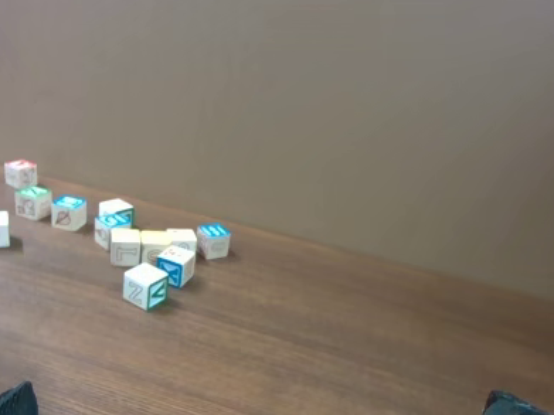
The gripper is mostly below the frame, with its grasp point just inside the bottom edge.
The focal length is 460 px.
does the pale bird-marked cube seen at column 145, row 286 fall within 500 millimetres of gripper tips yes
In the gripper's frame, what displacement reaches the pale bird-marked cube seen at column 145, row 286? left 106 millimetres, down 139 millimetres, forward 293 millimetres
